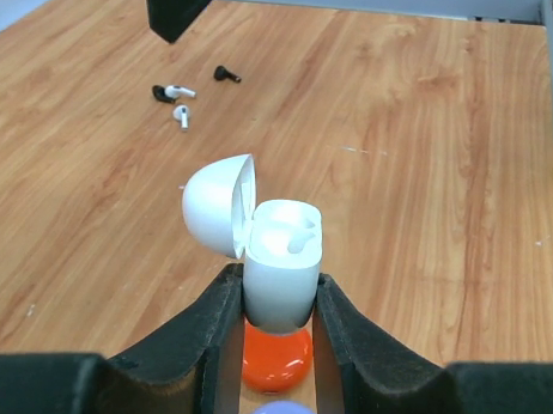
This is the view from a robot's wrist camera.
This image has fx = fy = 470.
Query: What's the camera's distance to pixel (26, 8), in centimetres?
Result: 73.3 cm
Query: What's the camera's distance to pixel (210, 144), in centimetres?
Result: 44.6 cm
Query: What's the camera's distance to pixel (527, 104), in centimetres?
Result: 46.0 cm
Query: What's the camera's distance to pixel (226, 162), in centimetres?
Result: 13.3 cm
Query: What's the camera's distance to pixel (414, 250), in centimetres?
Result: 34.0 cm
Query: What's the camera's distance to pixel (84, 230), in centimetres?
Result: 37.7 cm
